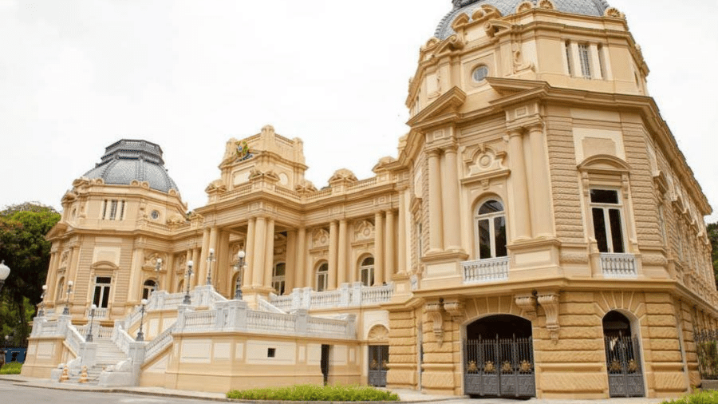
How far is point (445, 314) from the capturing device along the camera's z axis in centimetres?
1809

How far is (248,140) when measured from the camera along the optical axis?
3862 cm

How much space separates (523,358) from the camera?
17.3m

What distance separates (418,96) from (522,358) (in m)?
12.1

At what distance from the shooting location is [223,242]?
1454 inches

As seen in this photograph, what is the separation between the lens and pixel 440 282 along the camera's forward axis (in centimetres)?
1827

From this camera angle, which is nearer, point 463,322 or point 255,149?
point 463,322

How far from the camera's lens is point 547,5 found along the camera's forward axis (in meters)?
20.3

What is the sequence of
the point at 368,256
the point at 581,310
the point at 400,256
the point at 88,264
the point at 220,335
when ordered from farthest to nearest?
1. the point at 88,264
2. the point at 368,256
3. the point at 400,256
4. the point at 220,335
5. the point at 581,310

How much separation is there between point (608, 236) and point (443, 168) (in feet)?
19.2

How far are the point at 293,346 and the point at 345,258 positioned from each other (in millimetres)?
11445

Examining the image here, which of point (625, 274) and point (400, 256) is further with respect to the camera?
point (400, 256)

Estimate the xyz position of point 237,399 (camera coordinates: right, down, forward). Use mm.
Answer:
(-3510, 5696, 16016)

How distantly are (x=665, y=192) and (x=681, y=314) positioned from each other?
465cm

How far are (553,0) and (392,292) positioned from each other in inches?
521

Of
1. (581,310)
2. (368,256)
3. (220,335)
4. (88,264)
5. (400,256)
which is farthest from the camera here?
(88,264)

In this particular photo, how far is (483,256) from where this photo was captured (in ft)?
61.6

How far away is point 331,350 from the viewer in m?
23.8

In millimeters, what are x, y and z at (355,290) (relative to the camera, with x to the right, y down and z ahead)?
(-166, 4069, 25625)

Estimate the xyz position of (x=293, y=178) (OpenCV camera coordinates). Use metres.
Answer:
(-4.58, -1.64, 38.66)

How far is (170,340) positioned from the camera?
867 inches

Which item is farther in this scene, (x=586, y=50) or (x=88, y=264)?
(x=88, y=264)

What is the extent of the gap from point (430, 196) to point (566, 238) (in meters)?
4.81
